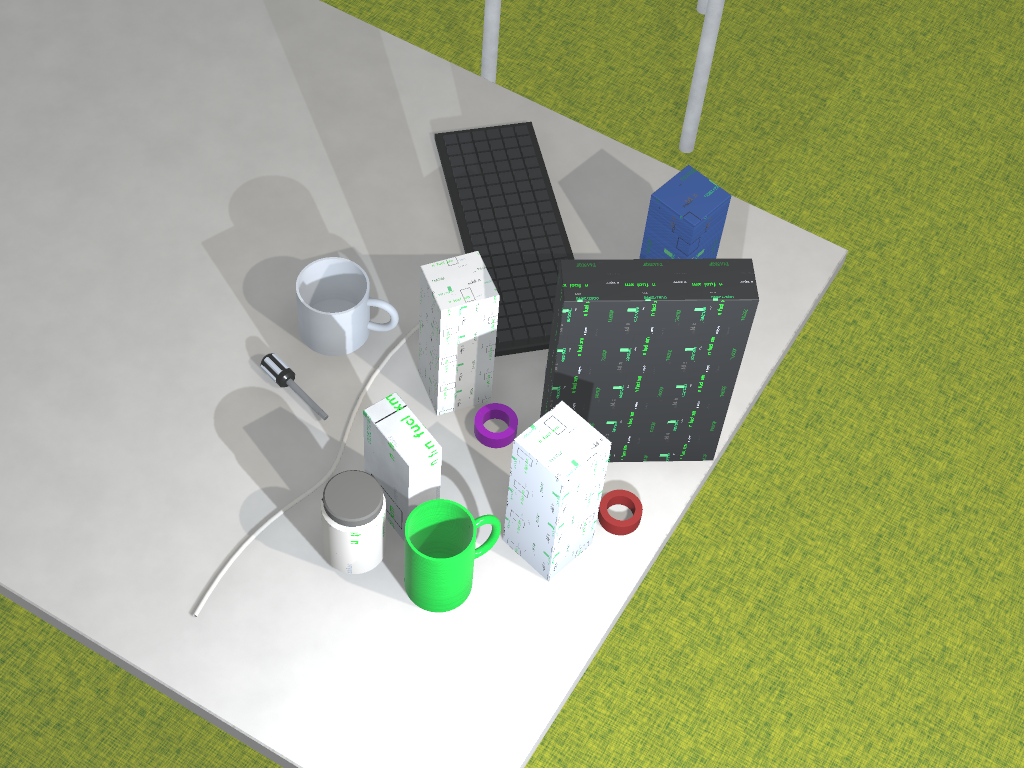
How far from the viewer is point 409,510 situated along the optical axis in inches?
71.94

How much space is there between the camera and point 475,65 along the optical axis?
3.286 metres

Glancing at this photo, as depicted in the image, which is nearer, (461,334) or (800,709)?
(461,334)

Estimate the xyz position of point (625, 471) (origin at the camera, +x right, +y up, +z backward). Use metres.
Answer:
(0.130, -0.100, -1.962)

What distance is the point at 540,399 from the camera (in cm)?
201.2

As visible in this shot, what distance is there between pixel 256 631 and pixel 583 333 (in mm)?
472

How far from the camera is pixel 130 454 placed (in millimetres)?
1936

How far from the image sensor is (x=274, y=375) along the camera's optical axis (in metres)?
1.987

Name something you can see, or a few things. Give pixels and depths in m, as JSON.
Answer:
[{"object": "box", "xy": [401, 458], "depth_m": 1.761}]

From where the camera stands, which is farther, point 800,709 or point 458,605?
point 800,709

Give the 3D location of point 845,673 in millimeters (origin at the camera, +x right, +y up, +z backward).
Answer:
(506, -439, -2592)

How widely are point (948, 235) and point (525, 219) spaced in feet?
4.046

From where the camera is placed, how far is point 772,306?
2.112 m

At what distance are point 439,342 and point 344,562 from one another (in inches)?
10.25

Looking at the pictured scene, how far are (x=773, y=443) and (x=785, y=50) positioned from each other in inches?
36.62

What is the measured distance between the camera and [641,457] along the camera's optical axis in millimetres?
1962

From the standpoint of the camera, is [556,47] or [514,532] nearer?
[514,532]

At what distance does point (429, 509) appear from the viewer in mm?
1801
